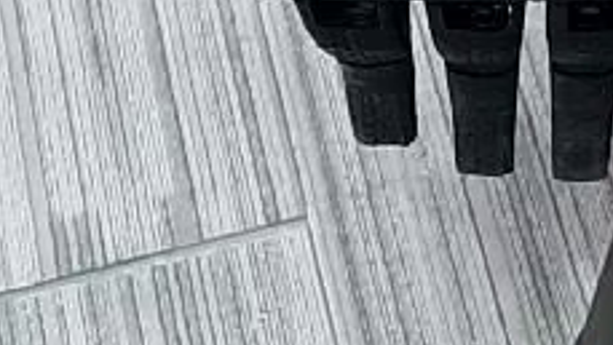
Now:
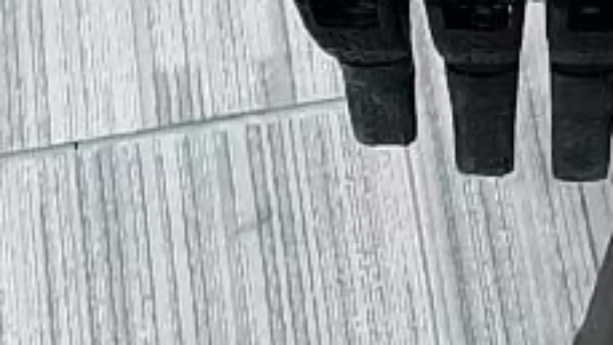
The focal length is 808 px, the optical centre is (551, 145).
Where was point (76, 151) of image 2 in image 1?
out of view
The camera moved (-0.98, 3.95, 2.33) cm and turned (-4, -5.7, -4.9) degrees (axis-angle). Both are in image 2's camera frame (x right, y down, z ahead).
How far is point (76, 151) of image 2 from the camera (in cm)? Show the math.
Match in image 1: out of view, so can't triangulate
Estimated depth ≈ 61.4 cm
